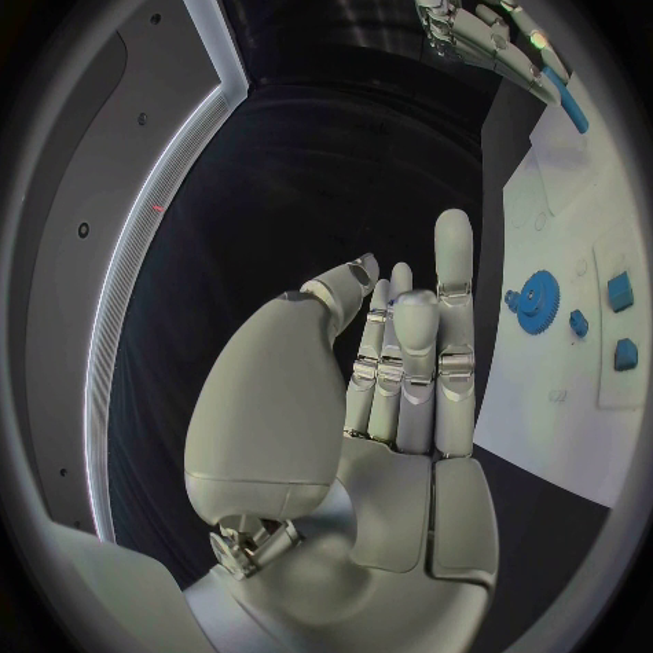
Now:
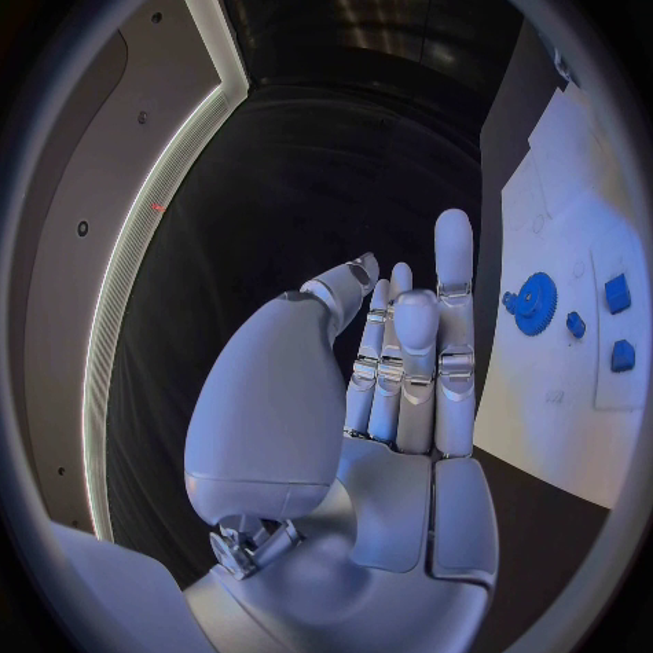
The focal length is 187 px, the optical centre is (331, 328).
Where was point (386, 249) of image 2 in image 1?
[387, 249]
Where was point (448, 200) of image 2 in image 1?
[449, 199]
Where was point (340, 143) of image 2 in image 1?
[340, 143]
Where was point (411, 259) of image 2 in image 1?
[411, 258]
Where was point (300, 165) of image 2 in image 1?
[300, 166]
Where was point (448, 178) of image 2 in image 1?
[449, 177]
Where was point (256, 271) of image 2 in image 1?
[257, 271]
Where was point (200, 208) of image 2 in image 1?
[200, 208]
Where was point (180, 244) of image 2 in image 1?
[181, 244]
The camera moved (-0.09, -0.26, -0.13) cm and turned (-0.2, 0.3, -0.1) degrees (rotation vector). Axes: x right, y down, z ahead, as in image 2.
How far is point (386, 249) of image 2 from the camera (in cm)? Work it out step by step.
Match in image 1: (387, 249)
Lens distortion: too large to triangulate
Depth by eye ~ 55.1 cm
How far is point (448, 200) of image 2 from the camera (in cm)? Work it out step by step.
Match in image 1: (449, 199)
Lens distortion: too large to triangulate
Depth by eye ~ 53.3 cm
